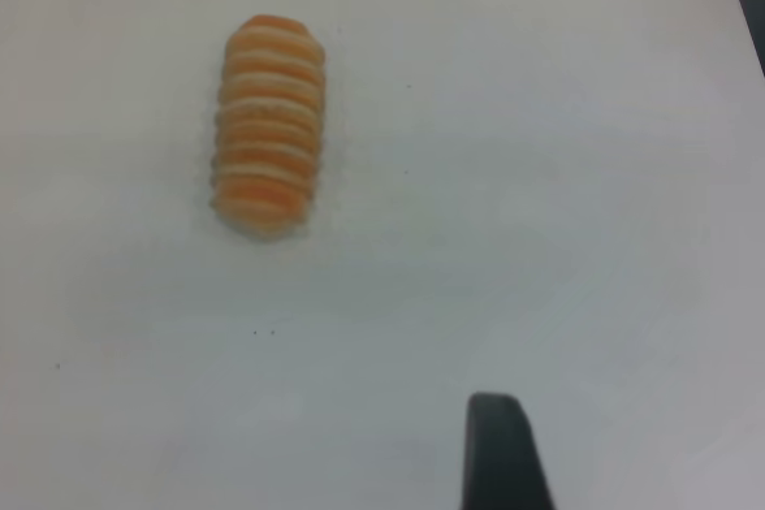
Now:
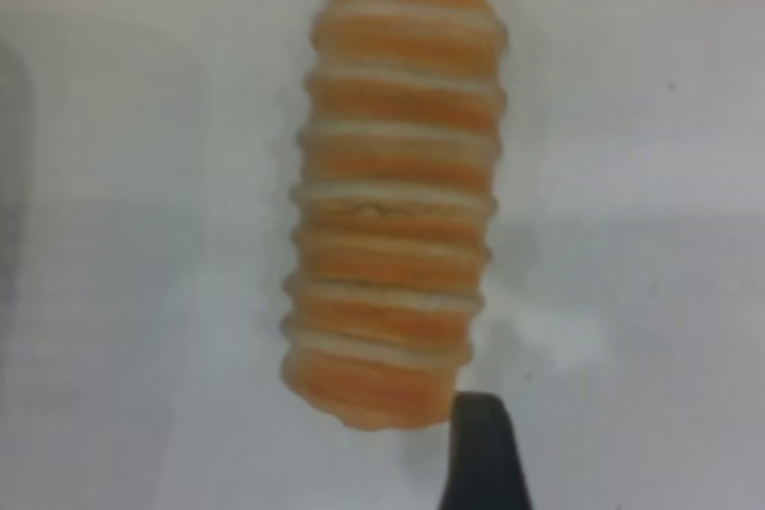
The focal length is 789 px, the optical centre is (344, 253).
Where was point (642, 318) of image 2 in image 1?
[403, 190]
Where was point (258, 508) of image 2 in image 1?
[193, 298]
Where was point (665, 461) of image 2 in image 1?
[421, 256]
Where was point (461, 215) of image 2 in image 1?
[305, 120]
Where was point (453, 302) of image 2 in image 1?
[303, 158]
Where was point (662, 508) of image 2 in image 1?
[422, 278]
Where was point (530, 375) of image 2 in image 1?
[348, 220]
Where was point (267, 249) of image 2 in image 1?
[199, 166]
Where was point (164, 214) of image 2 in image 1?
[138, 151]
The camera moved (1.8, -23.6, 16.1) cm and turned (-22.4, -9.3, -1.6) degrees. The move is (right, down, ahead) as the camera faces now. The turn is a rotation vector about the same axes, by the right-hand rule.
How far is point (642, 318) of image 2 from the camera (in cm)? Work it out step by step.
In image 1: (403, 190)
Lens distortion: small
Corrected for the turn = (403, 190) rotated by (22.4, 9.3, 1.6) degrees = (558, -152)
Disparity in y = -152 - 318 = -470 px
Pixels from centre = -152 - 253 = -405 px
Depth = (focal length · move down - pixels from centre · move ahead) / disparity = (789 · (-23.6) - (-405) · 16.1) / (-470) = (-18620.4 - (-6520.5)) / (-470) = -12099.9 / (-470) = 25.7 cm
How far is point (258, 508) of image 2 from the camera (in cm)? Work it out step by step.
In image 1: (193, 298)
Lens distortion: small
Corrected for the turn = (193, 298) rotated by (22.4, 9.3, 1.6) degrees = (323, -22)
Disparity in y = -22 - 508 = -530 px
Pixels from centre = -22 - 253 = -275 px
Depth = (focal length · move down - pixels from centre · move ahead) / disparity = (789 · (-23.6) - (-275) · 16.1) / (-530) = (-18620.4 - (-4427.5)) / (-530) = -14192.9 / (-530) = 26.8 cm
